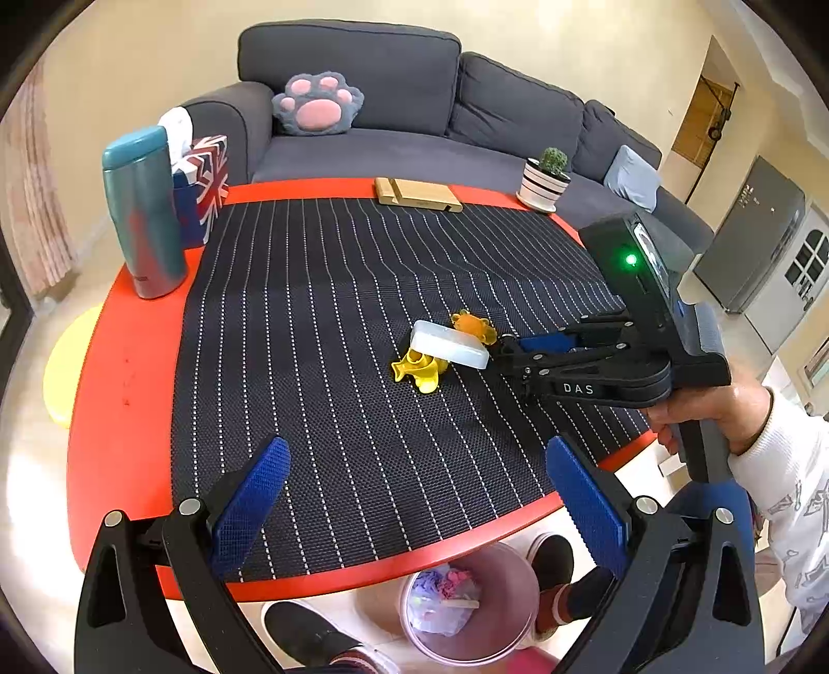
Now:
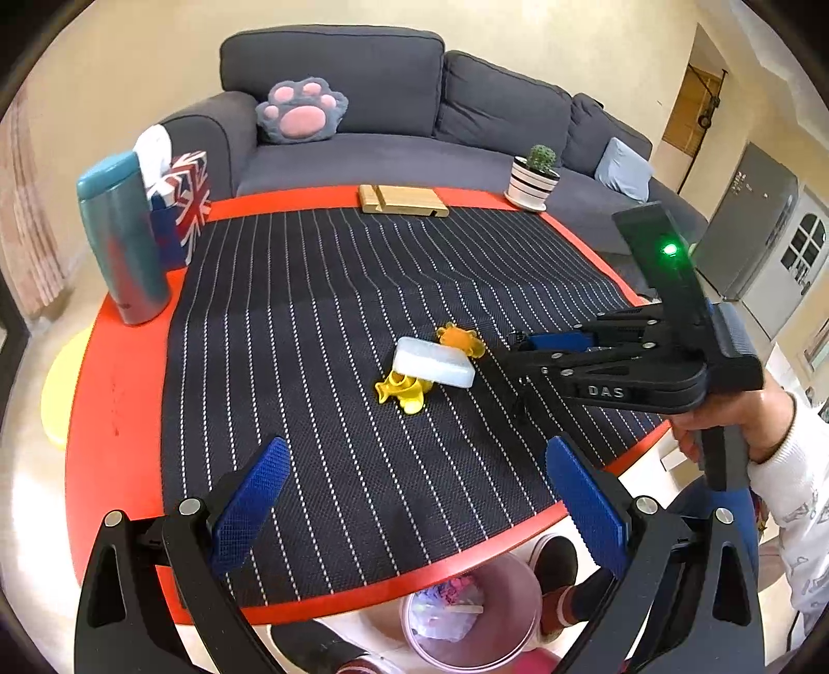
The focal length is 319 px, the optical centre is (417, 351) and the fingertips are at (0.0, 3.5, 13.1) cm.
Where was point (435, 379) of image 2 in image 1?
[451, 359]
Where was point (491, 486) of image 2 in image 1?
[502, 467]
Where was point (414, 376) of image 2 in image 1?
[431, 354]
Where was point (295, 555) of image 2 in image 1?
[306, 528]
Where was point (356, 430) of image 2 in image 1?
[371, 406]
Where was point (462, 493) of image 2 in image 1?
[474, 472]
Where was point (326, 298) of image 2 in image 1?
[344, 282]
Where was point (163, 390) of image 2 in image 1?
[178, 364]
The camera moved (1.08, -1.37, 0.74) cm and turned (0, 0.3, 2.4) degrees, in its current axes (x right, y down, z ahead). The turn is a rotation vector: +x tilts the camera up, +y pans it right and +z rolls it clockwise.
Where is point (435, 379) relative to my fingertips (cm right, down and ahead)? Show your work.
Same point in image 1: (451, 359)
Lens distortion: small
With the camera's turn undone = (451, 359) rotated by (0, -0.3, -2.4) degrees = (450, 358)
Parallax in y = 358 - 379 = -21 px
Pixels from centre = 358 - 351 = 7 px
Depth = (focal length * move down - pixels from centre * move ahead) / parallax = (319 * (-1.37) - 7 * 0.74) / (-21) = (-437.03 - 5.18) / (-21) = -442.21 / (-21) = 21.1 cm
Right of the camera = (x - centre x) * depth / focal length = (435 - 417) * 21.1 / 319 = 1.2 cm
Down from the camera = (y - centre y) * depth / focal length = (379 - 351) * 21.1 / 319 = 1.9 cm
Offset = (right, down, depth) - fingertips = (1.2, 1.9, 21.1) - (0.0, 3.5, 13.1) = (1.2, -1.6, 8.0) cm
If I closed now, would that point be between the fingertips? no
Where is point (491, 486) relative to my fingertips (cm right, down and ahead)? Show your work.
Same point in image 1: (502, 467)
Lens distortion: too large to triangulate
Estimated depth ~ 19.8 cm
Right of the camera ~ 5.0 cm
Down from the camera ~ 9.1 cm
Offset = (right, down, depth) - fingertips = (5.0, 9.1, 19.8) - (0.0, 3.5, 13.1) = (5.0, 5.6, 6.7) cm
If I closed now, would that point be between the fingertips? no
